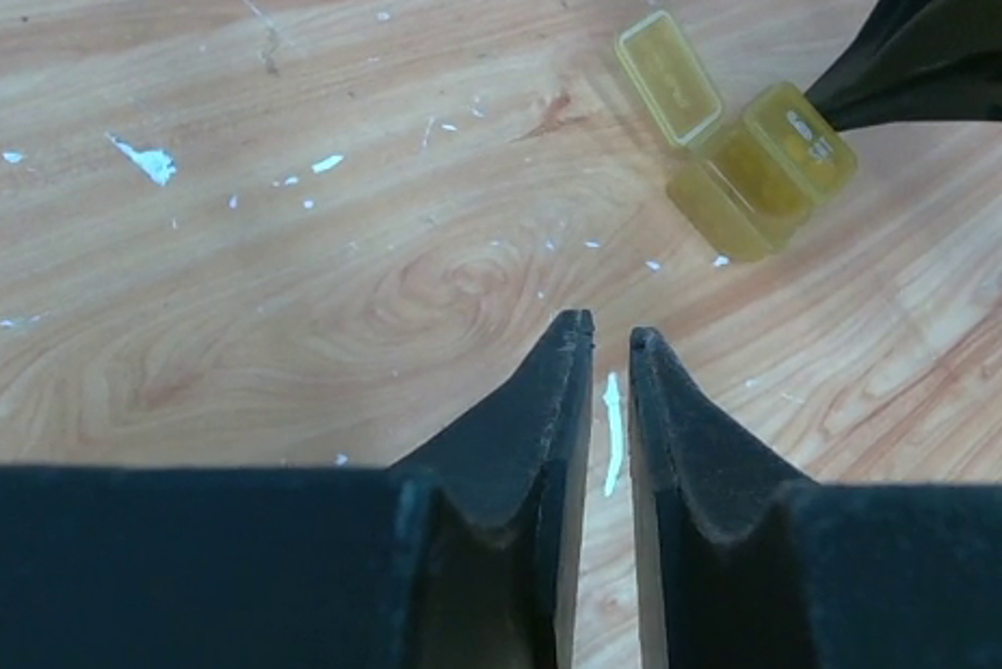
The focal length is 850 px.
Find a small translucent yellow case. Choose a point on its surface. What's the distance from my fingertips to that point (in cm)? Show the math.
Where the fingertips would meet: pixel (608, 342), depth ≈ 14.9 cm
Small translucent yellow case: pixel (756, 176), depth ≈ 27.6 cm
Forward = object depth − fingertip depth = 27.6 − 14.9 = 12.7 cm
Right of the fingertips ≈ 4.7 cm
Down from the fingertips ≈ -3.8 cm
Total distance = √(forward² + right² + down²) = √(12.7² + 4.7² + (-3.8)²) = 14.1 cm
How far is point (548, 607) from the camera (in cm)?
8.3
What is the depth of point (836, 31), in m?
0.354
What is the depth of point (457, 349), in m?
0.224
